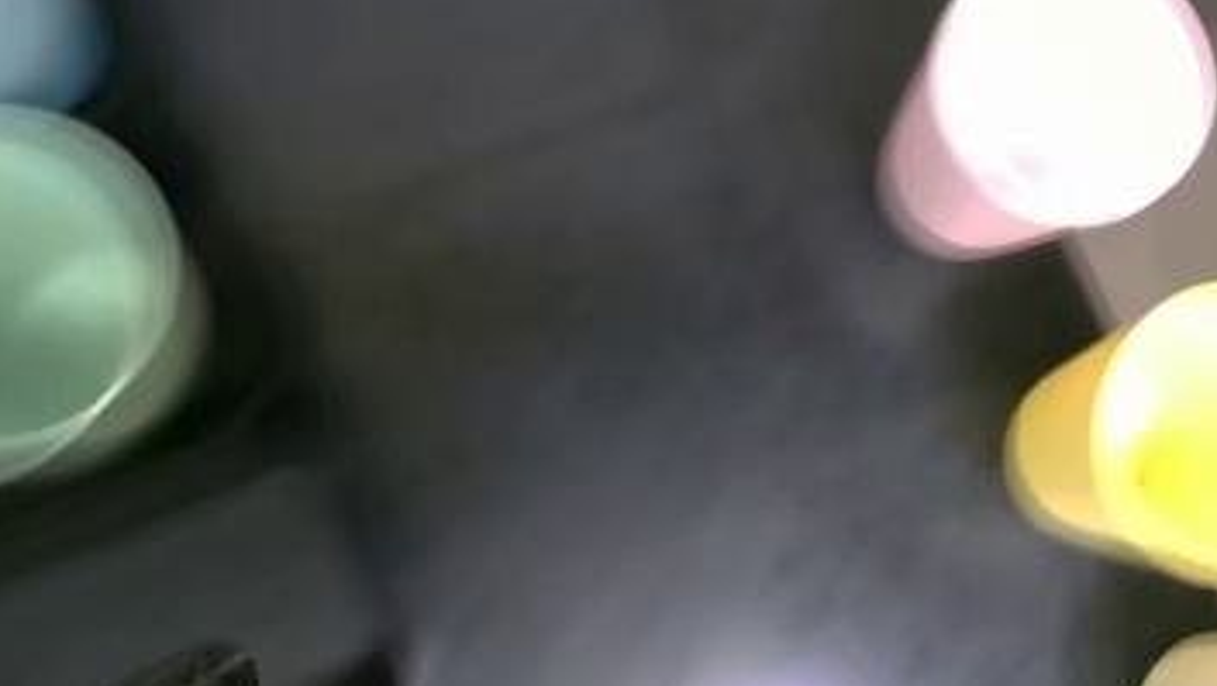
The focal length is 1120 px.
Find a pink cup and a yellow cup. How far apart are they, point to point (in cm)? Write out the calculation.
Pink cup: at (1060, 101), depth ~ 31.6 cm
Yellow cup: at (1191, 436), depth ~ 32.6 cm
Gap across the image ~ 10.4 cm
Depth gap = 32.6 - 31.6 = 1.0 cm
Total distance = sqrt(gap across the image**2 + depth gap**2) = sqrt(10.4**2 + 1.0**2) = 10.4 cm
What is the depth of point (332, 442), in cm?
32.8
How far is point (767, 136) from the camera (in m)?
0.37
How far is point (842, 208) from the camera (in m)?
0.37
